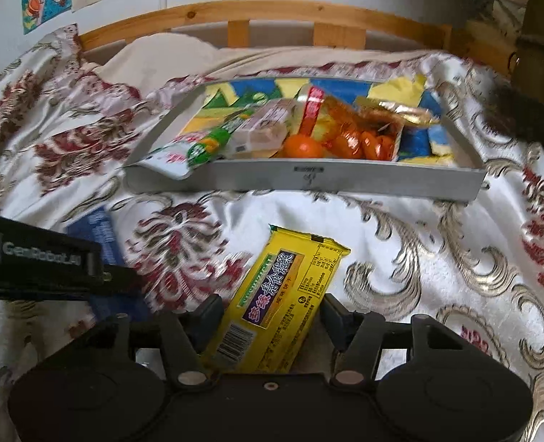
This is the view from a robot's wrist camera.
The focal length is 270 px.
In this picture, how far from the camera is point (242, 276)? 0.174 meters.
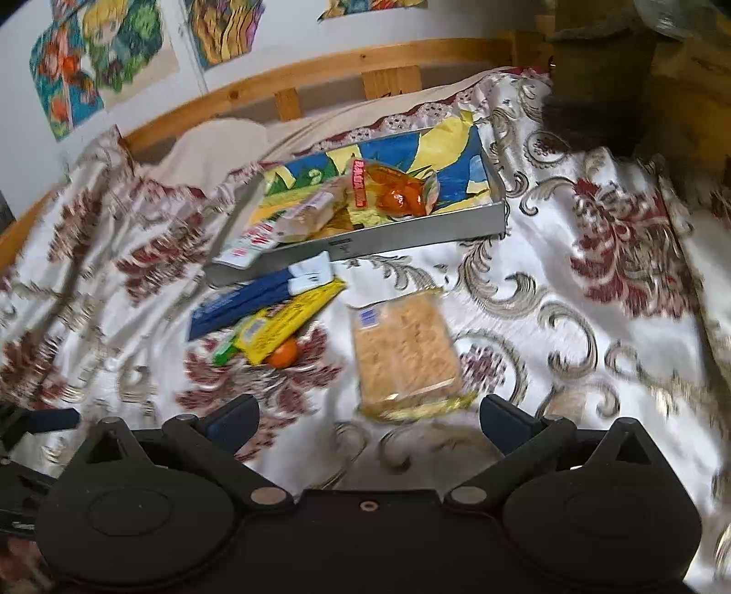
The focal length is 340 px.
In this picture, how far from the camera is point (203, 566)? 0.036 meters.
